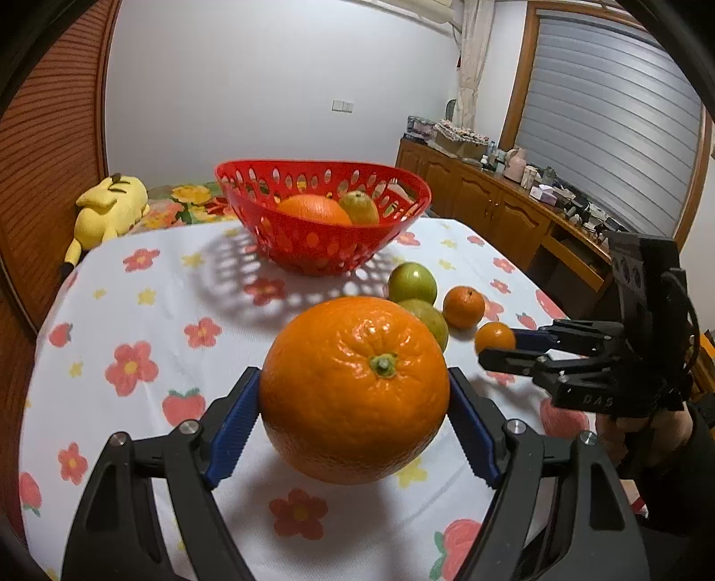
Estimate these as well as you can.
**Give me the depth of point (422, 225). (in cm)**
47.7 cm.

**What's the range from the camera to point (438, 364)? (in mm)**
97 mm.

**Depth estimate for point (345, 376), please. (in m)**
0.084 m.

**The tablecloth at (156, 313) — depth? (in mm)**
215 mm.

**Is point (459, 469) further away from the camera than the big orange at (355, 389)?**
Yes.

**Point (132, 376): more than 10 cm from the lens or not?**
Yes.

